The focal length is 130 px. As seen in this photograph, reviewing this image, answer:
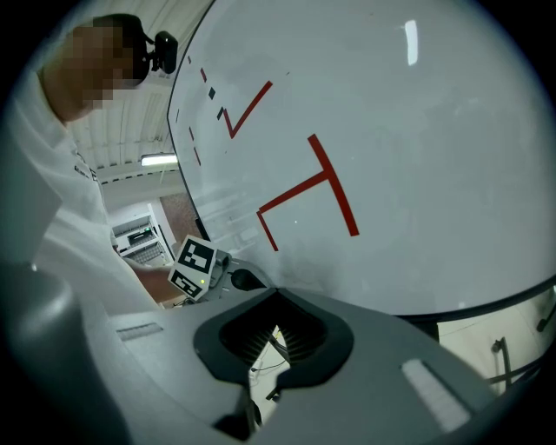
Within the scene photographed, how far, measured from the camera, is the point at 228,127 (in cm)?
20.1

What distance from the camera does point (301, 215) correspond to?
0.18 meters

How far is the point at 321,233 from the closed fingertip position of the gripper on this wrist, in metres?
0.10

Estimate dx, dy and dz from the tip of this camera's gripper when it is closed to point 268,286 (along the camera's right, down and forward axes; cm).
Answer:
(-1.2, 7.7, 14.5)

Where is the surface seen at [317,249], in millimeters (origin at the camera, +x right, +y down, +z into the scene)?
(55, 39, 180)

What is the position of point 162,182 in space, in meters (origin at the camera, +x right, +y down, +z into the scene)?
(-2.563, -0.896, 2.265)

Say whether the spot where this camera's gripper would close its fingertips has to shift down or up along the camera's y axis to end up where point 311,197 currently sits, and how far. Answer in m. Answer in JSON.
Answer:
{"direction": "up", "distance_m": 0.084}

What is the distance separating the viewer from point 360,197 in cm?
12.1

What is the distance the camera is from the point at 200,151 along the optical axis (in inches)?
11.82

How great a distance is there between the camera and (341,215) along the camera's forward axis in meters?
0.14

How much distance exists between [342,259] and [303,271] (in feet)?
0.25

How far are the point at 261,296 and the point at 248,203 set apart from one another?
0.599ft

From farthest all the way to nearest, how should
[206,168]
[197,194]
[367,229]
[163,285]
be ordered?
[197,194] > [206,168] > [163,285] > [367,229]

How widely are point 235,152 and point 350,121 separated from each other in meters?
0.19

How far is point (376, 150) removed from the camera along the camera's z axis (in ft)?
0.31

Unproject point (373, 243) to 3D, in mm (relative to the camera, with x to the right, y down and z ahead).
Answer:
(105, 24, 127)

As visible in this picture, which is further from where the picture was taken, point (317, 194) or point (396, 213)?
point (317, 194)

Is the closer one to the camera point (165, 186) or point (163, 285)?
point (163, 285)

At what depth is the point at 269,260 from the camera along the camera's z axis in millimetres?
267

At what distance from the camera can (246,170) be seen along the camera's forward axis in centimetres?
21.3

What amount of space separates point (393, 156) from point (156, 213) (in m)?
6.80

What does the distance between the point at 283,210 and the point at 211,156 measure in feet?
0.75

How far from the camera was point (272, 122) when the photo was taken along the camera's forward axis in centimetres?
14.8

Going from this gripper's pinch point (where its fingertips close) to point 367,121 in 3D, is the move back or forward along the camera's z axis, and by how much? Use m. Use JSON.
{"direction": "back", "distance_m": 0.018}

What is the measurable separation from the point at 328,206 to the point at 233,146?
19.5 centimetres

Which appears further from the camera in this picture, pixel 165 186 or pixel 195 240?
pixel 165 186

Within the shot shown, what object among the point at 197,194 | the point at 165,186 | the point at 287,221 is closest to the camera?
the point at 287,221
